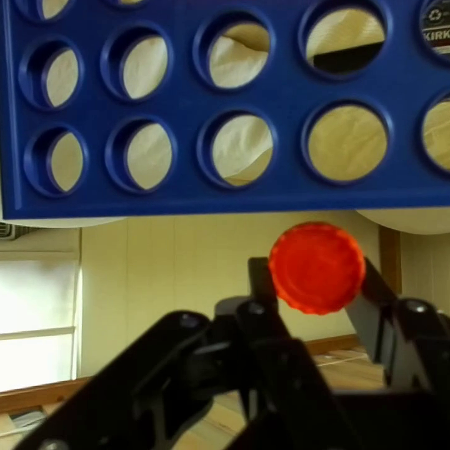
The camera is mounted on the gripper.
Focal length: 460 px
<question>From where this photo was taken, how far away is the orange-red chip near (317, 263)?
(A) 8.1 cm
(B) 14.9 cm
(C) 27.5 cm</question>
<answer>(B) 14.9 cm</answer>
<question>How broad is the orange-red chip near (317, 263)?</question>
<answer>3.0 cm.</answer>
